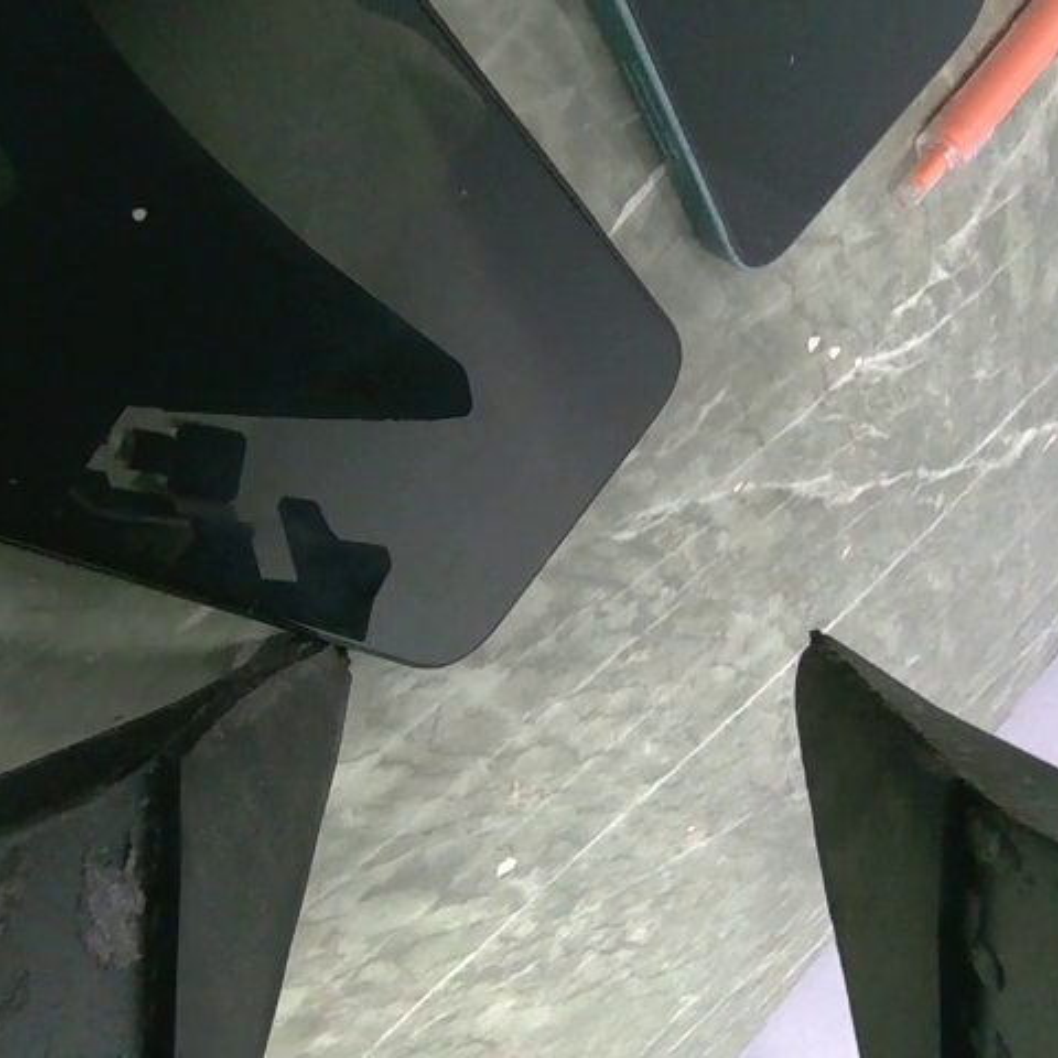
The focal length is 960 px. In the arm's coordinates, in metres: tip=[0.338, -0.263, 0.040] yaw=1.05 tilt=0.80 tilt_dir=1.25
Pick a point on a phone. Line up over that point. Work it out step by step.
Phone: at (774, 87)
Going straight down, the gripper lands at: (468, 568)
Gap right in the image: about 0.058 m
Gap up in the image: about 0.067 m
Image right, in the arm's axes = (cos(yaw), sin(yaw)) = (cos(1.05), sin(1.05)) = (0.498, 0.867)
Image up, in the arm's axes = (-sin(yaw), cos(yaw)) = (-0.867, 0.498)
Move = gap right * image right + gap up * image up = 0.058 * (0.498, 0.867) + 0.067 * (-0.867, 0.498) = (-0.029, 0.084) m
New position = tip + move = (0.338, -0.263) + (-0.029, 0.084) = (0.309, -0.179) m
Distance to move = sqrt((-0.029)^2 + 0.084^2) = 0.089 m
Lined up to begin with (within 0.02 m)? 0.089 >= 0.02, so no
